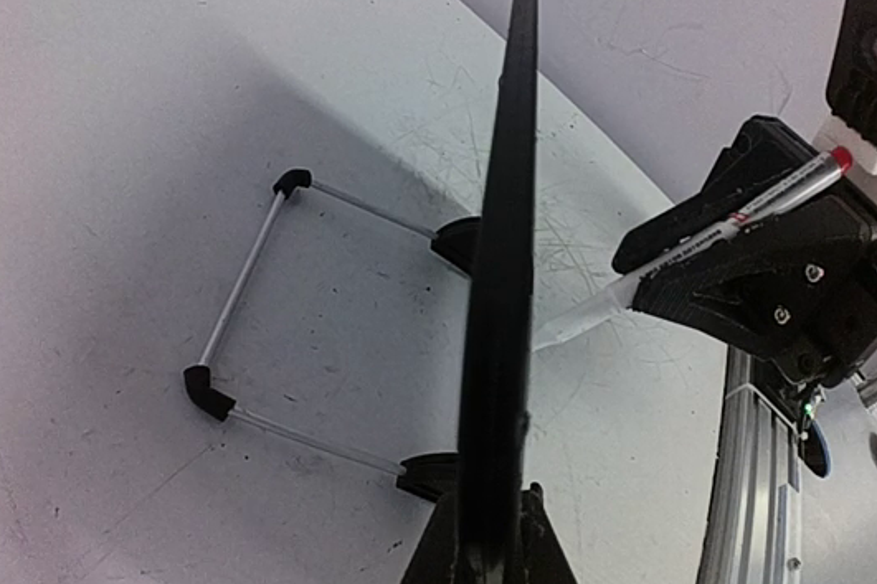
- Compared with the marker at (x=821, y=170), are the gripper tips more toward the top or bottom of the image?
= bottom
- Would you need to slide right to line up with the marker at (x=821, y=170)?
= yes
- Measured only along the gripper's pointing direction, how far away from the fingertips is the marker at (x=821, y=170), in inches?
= 3.9
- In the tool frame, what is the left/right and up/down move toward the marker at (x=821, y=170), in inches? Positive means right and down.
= 4.4, -1.2
